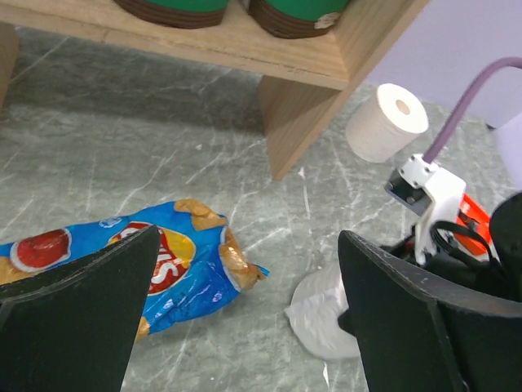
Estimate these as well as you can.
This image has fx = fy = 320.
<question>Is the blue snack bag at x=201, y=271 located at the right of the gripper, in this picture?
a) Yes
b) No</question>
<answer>b)</answer>
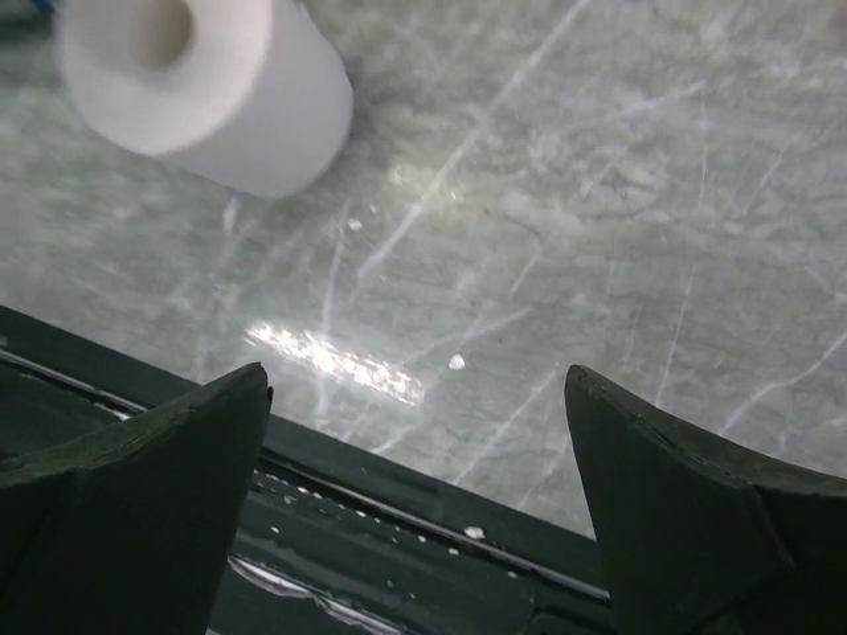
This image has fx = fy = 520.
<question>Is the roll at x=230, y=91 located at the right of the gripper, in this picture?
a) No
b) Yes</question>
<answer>a)</answer>
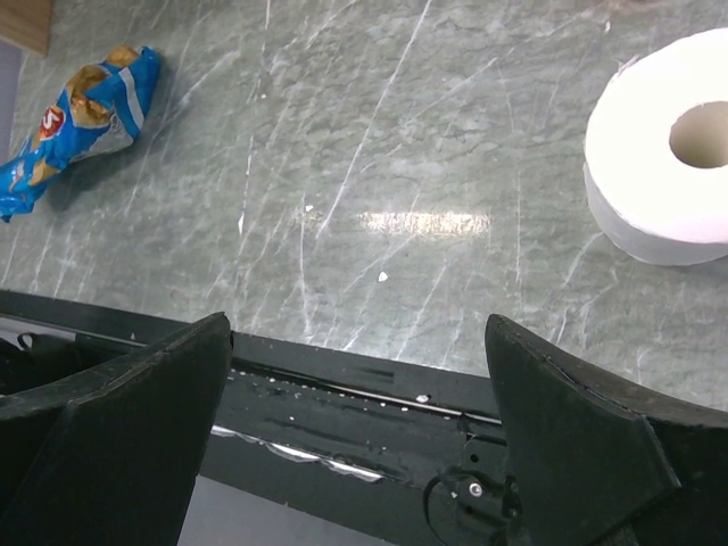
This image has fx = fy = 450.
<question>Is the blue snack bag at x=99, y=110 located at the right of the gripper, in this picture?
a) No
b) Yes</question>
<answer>a)</answer>
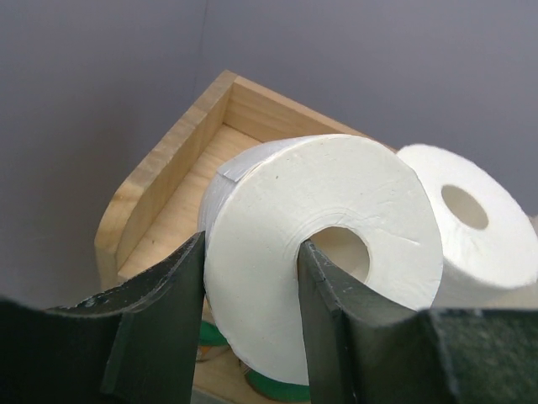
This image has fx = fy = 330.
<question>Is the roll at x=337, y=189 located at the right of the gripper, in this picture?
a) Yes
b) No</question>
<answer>a)</answer>
